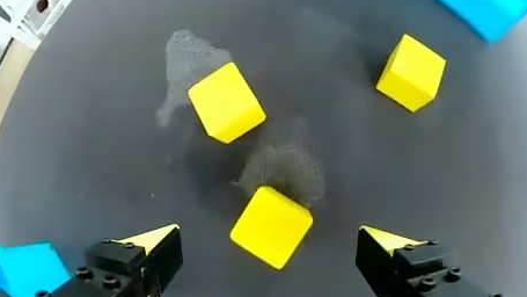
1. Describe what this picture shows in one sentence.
A black gripper with yellow fingertips is above a dark table with yellow cubes on it, and parts of bright blue objects show at the edges of the view.
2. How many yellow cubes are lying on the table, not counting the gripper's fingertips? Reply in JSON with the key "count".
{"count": 3}
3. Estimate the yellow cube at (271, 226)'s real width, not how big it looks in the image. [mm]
31 millimeters
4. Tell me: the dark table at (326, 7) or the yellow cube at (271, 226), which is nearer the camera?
the yellow cube
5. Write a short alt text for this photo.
Yellow cubes on a dark table, seen from above a gripper.
